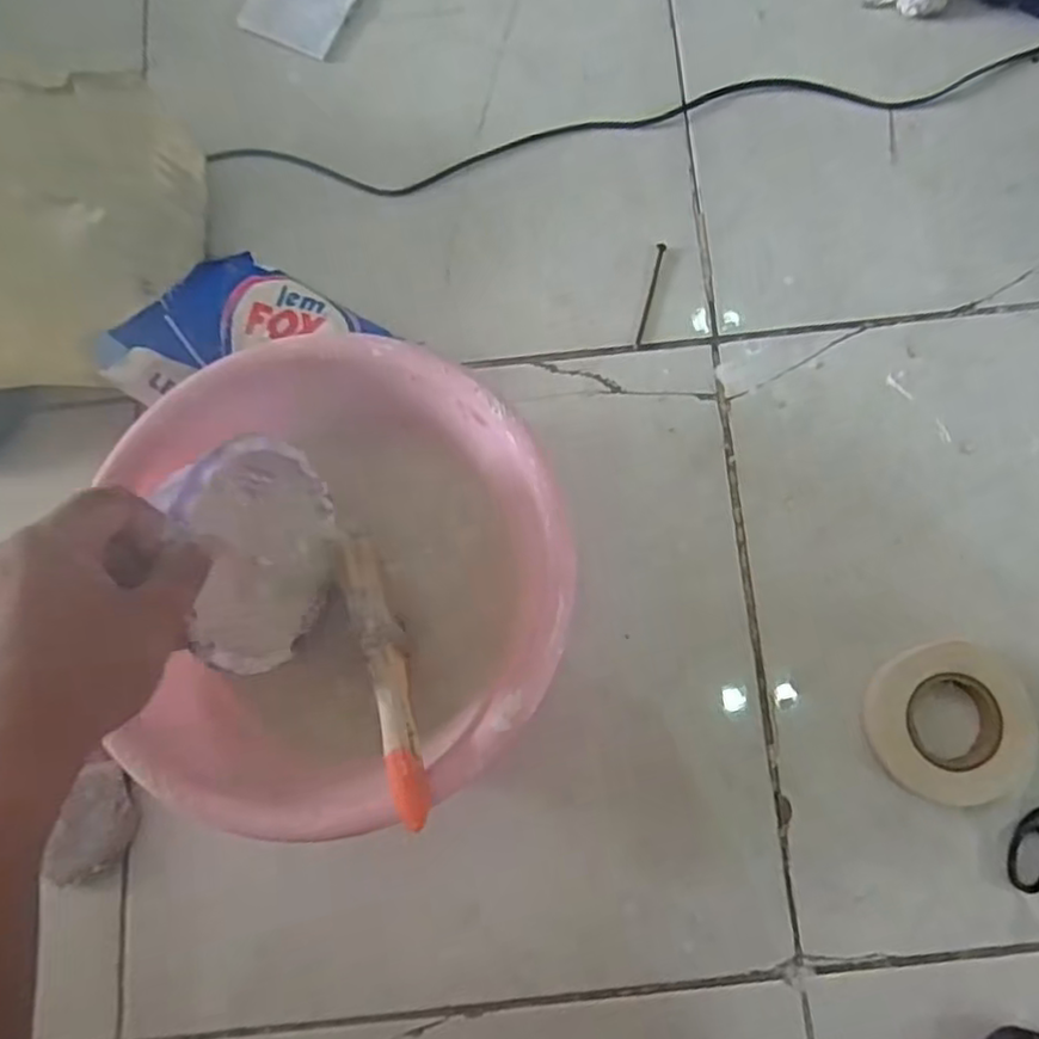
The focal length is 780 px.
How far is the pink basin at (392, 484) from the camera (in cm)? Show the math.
Edges: (329, 334), (329, 841)
Actual span: about 30.5 cm
Span in the image = 841 - 334 = 507 px
Distance = focal length * actual span / span in the image = 780 * 30.5 / 507 = 46.9 cm
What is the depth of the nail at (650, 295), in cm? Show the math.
Edges: (663, 242), (638, 348)
Actual span: about 7.7 cm
Span in the image = sqrt((663 - 638)^2 + (348 - 242)^2) = 109 px
Distance = focal length * actual span / span in the image = 780 * 7.7 / 109 = 55.1 cm
